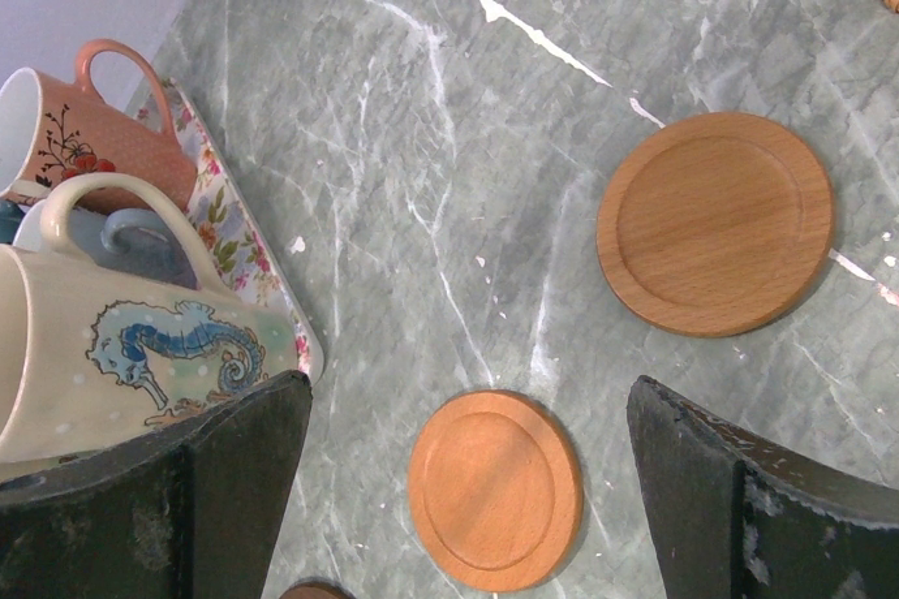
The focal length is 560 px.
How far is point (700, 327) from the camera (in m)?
0.217
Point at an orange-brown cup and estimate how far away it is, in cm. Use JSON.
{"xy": [57, 136], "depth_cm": 32.5}
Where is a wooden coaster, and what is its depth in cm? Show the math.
Pixel: (714, 215)
Endpoints: (597, 225), (833, 225)
Apparent size = 833 - 597 = 236 px
Real size ≈ 8.8 cm
Depth = focal length × real size / apparent size = 560 × 8.8 / 236 = 20.9 cm
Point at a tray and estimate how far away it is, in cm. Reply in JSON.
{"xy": [219, 214], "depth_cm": 39.3}
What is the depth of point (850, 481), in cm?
8.0
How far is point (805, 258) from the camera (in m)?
0.202
